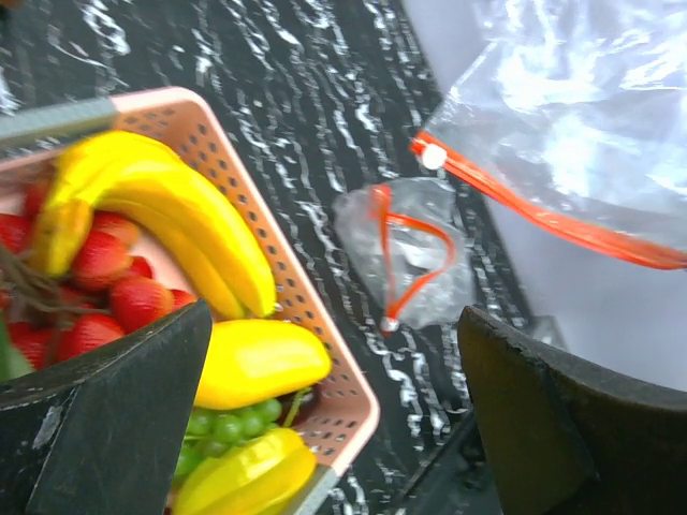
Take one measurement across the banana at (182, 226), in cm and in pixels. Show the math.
Actual span ≈ 13.4 cm
Edge pixels: (49, 194), (257, 245)
Span in the image = √((257 − 49)² + (245 − 194)²) = 214 px
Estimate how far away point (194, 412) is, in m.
0.29
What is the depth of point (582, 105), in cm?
30.5
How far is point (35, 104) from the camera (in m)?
0.31
